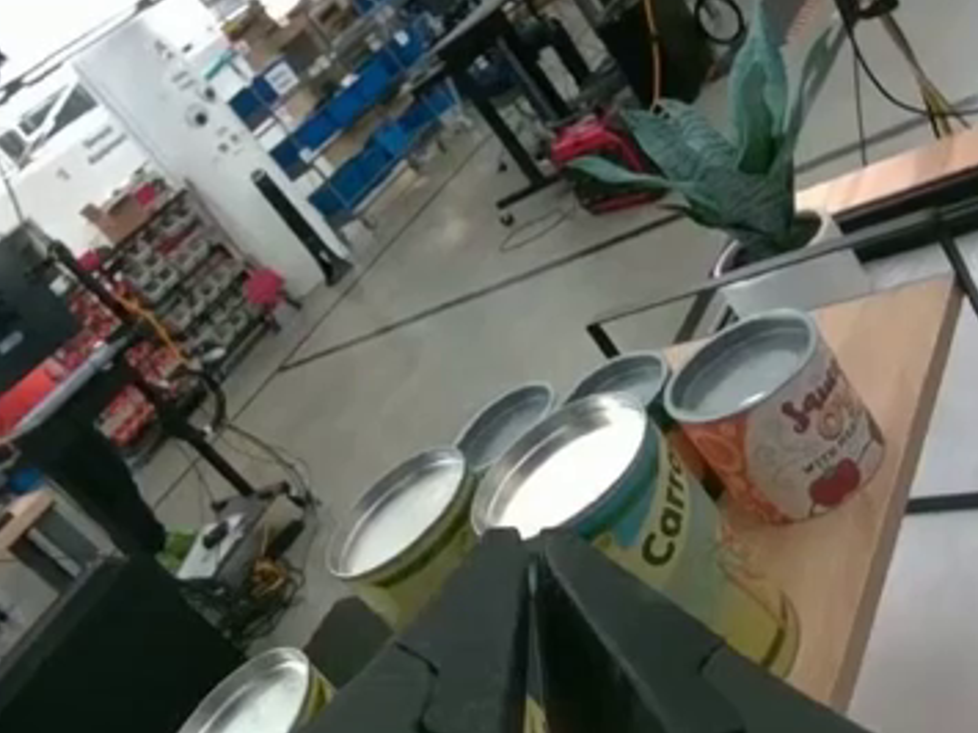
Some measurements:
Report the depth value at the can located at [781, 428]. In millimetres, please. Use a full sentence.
The picture puts the can located at [781, 428] at a depth of 319 mm.
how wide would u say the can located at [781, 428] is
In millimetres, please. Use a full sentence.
A grasp on the can located at [781, 428] requires a jaw opening of about 57 mm.
